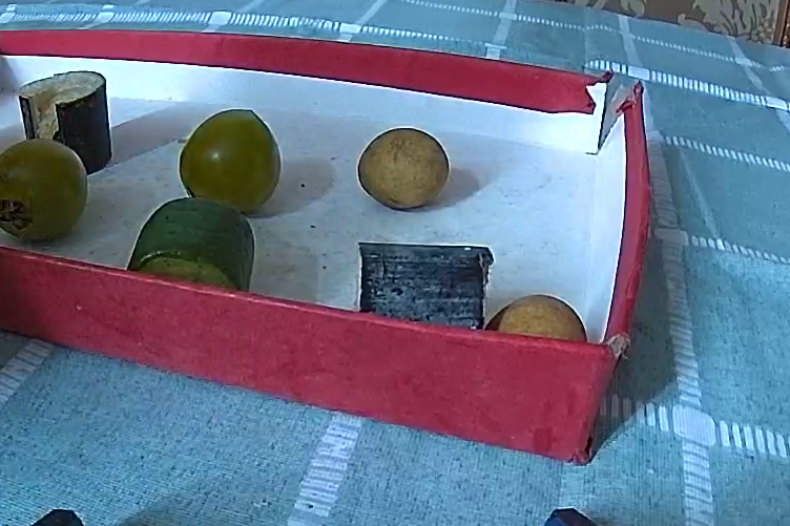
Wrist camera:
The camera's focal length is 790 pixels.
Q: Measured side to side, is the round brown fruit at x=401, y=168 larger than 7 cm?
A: No.
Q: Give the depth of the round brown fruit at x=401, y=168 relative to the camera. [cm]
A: The camera is separated from the round brown fruit at x=401, y=168 by 25.6 cm.
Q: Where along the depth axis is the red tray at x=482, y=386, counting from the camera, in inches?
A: From the lens, the red tray at x=482, y=386 is about 6.7 in away.
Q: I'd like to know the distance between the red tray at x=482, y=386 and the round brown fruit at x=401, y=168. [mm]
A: The Euclidean distance from the red tray at x=482, y=386 to the round brown fruit at x=401, y=168 measures 110 mm.
